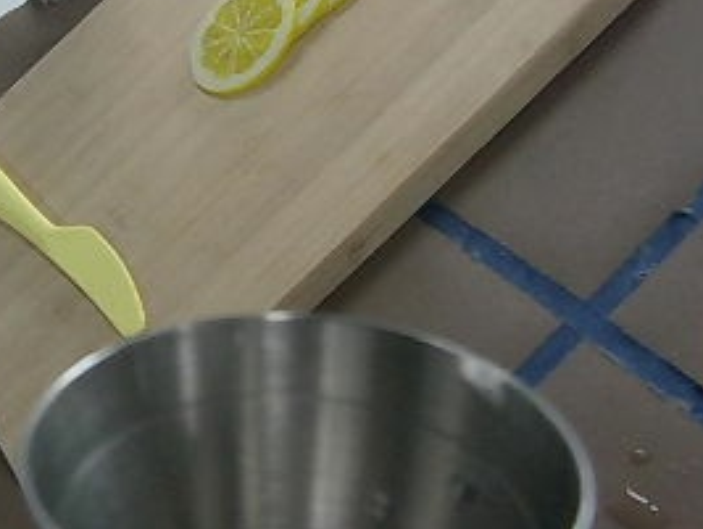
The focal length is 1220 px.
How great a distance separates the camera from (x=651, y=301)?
42.3cm

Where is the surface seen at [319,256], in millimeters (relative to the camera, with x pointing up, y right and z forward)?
(3, -12, 470)

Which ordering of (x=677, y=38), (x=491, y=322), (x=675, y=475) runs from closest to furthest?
(x=675, y=475) < (x=491, y=322) < (x=677, y=38)

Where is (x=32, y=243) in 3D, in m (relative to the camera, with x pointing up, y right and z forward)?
(0.009, -0.142, 0.538)

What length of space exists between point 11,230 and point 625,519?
0.302 m

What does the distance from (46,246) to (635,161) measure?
25.0 centimetres

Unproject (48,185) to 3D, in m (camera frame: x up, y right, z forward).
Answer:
(0.036, -0.141, 0.560)

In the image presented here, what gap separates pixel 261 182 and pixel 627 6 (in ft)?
0.523

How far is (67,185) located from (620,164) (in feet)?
0.809

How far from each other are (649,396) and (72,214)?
26.3cm

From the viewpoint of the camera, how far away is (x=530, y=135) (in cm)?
48.1

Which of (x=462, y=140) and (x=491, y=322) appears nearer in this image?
(x=491, y=322)

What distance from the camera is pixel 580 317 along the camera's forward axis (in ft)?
1.414

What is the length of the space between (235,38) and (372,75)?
7.6cm

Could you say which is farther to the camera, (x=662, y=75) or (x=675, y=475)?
(x=662, y=75)

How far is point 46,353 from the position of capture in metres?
0.503

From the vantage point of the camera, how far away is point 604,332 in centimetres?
42.5

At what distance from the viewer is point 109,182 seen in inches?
21.41

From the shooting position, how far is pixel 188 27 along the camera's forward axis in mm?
579

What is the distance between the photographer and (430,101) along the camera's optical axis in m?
0.489

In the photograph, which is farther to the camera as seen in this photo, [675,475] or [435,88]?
[435,88]

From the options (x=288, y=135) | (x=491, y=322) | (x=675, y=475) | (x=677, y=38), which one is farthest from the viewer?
(x=288, y=135)

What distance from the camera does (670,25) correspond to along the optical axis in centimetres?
48.1
